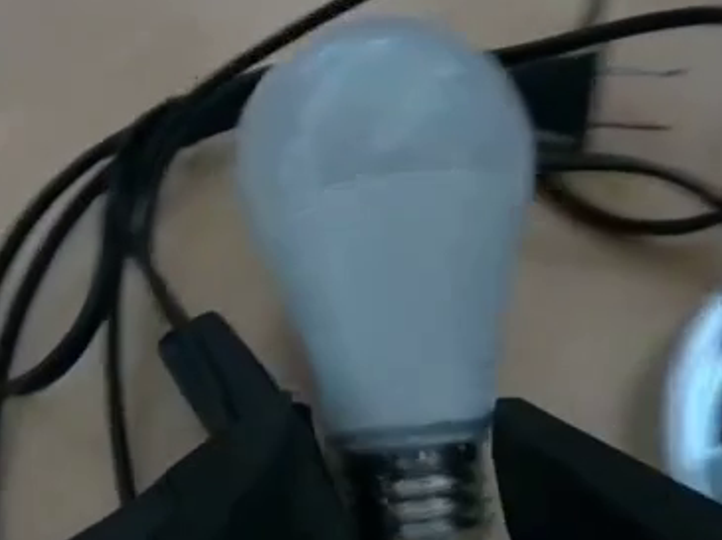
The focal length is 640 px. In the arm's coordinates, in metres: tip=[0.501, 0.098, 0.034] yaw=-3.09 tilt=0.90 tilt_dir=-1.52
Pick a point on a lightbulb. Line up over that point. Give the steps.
Lightbulb: at (382, 250)
Going straight down, the gripper lands at: (388, 431)
Error right in the image ≈ -0.001 m
Error up in the image ≈ 0.029 m
Image right, in the arm's axes = (cos(yaw), sin(yaw)) = (cos(-3.09), sin(-3.09)) = (-0.999, -0.052)
Image up, in the arm's axes = (-sin(yaw), cos(yaw)) = (0.052, -0.999)
Move = error right × image right + error up × image up = -0.001 × (-0.999, -0.052) + 0.029 × (0.052, -0.999) = (0.003, -0.029) m
Goal = tip + move = (0.501, 0.098) + (0.003, -0.029) = (0.504, 0.069) m
Length of the move = √(0.003² + (-0.029)²) = 0.029 m
Lined up before moving (within 0.02 m)? 0.029 ≥ 0.02, so no
